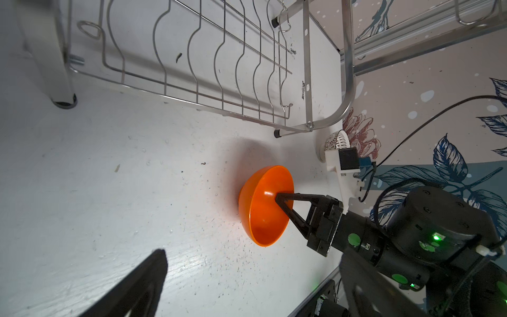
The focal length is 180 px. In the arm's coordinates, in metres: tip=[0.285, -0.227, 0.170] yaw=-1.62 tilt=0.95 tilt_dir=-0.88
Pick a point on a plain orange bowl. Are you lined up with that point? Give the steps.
Plain orange bowl: pixel (263, 205)
Spot straight below the gripper: (151, 214)
Gap right in the image ≈ 0.178 m
Gap up in the image ≈ -0.008 m (as if seen from straight overhead; perspective puts the point's pixel above the landing spot)
Image right, in the arm's axes = (cos(yaw), sin(yaw)) = (cos(-1.62), sin(-1.62)) = (-0.049, -0.999)
Image up, in the arm's axes = (-sin(yaw), cos(yaw)) = (0.999, -0.049)
Move = gap right · image right + gap up · image up = 0.178 · (-0.049, -0.999) + (-0.008) · (0.999, -0.049) = (-0.017, -0.177) m
Goal = tip + move = (0.285, -0.227) + (-0.017, -0.177) = (0.268, -0.404) m
Length of the move = √((-0.017)² + (-0.177)²) = 0.178 m
Lined up (within 0.02 m)? 0.178 ≥ 0.02, so no
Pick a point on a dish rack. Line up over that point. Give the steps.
Dish rack: pixel (219, 69)
Spot straight below the gripper: (151, 214)
Gap right in the image ≈ 0.082 m
Gap up in the image ≈ 0.194 m
Image right, in the arm's axes = (cos(yaw), sin(yaw)) = (cos(-1.62), sin(-1.62)) = (-0.049, -0.999)
Image up, in the arm's axes = (-sin(yaw), cos(yaw)) = (0.999, -0.049)
Move = gap right · image right + gap up · image up = 0.082 · (-0.049, -0.999) + 0.194 · (0.999, -0.049) = (0.190, -0.091) m
Goal = tip + move = (0.285, -0.227) + (0.190, -0.091) = (0.475, -0.318) m
Length of the move = √(0.190² + (-0.091)²) = 0.211 m
Lined up before the move (within 0.02 m)? 0.211 ≥ 0.02, so no
